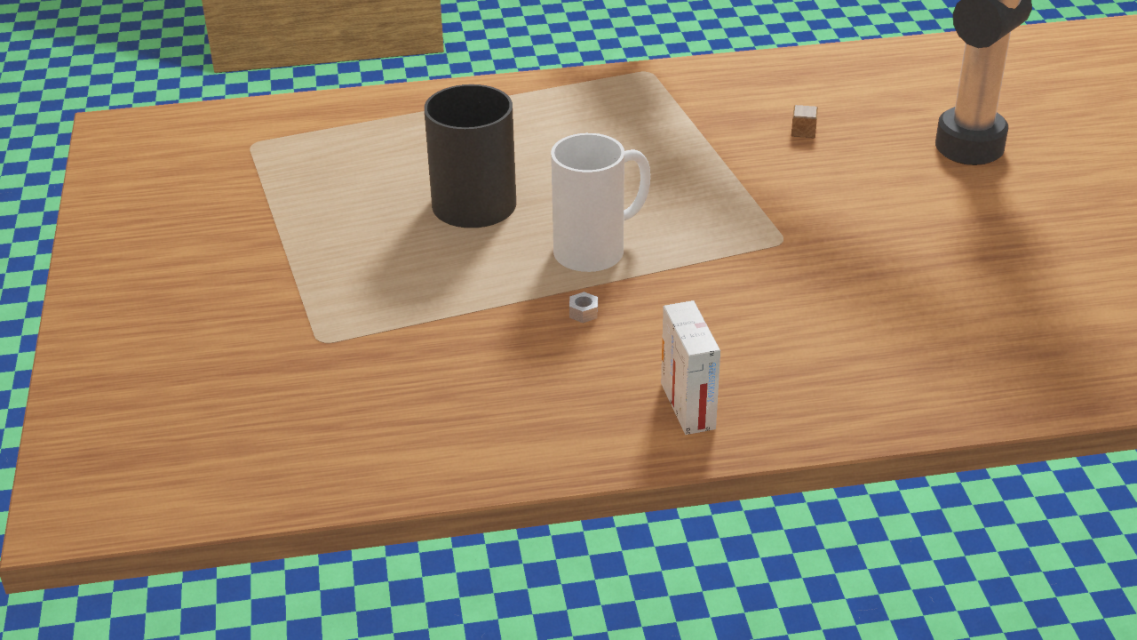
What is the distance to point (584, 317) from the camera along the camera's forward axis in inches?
56.01

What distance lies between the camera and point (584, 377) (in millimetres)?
1365

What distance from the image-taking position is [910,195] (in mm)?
1585

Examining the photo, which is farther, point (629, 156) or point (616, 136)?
point (616, 136)

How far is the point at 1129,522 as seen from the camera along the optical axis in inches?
98.95

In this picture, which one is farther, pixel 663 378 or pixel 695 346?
pixel 663 378

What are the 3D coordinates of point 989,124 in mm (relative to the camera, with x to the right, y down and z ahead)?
(437, -202, 1616)

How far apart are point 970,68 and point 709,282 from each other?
0.367m

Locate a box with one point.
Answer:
(690,367)

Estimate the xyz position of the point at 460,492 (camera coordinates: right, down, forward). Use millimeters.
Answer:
(-87, 138, 1255)

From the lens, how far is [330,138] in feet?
5.535

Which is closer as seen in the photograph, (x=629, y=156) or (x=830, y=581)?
(x=629, y=156)

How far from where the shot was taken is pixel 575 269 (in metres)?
1.489

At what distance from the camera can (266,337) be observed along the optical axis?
141.6cm

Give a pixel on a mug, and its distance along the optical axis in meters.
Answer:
(471, 155), 1.496 meters

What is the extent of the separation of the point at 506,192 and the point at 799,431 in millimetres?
412

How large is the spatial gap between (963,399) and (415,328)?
49.0 centimetres

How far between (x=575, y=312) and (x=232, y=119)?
527 millimetres

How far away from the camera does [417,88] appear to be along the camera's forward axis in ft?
5.813
